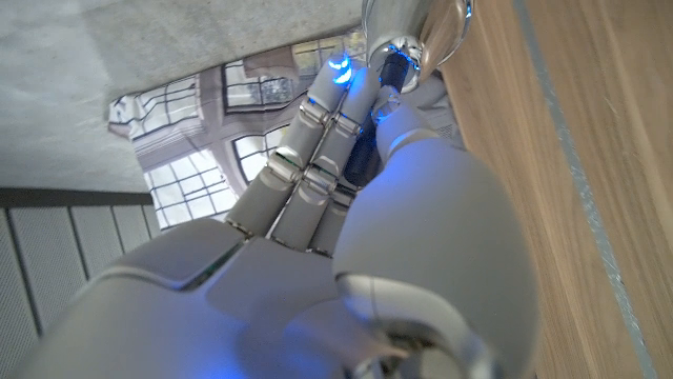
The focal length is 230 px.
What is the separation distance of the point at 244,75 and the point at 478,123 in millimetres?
578

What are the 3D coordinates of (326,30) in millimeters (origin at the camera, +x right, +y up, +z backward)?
(-39, 423, -638)

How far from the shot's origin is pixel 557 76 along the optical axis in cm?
34.1

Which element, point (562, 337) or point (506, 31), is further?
point (562, 337)

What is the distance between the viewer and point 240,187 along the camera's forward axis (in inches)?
22.16

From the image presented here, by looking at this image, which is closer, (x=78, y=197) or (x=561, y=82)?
(x=561, y=82)

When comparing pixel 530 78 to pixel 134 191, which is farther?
pixel 134 191

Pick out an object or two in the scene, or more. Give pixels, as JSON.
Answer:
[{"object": "shiny handbell", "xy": [414, 31]}]

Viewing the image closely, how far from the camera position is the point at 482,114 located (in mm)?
513

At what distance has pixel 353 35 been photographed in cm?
60.5

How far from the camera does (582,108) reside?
1.059 feet

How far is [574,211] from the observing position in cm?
37.4

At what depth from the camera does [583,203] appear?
35.7cm

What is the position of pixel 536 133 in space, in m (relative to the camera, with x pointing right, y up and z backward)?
(0.336, 0.102, -0.399)

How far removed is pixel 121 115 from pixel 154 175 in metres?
0.17

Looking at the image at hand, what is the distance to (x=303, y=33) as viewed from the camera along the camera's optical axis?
62.3cm

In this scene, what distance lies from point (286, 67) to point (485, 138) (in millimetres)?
503

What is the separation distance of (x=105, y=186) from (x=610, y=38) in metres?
1.77
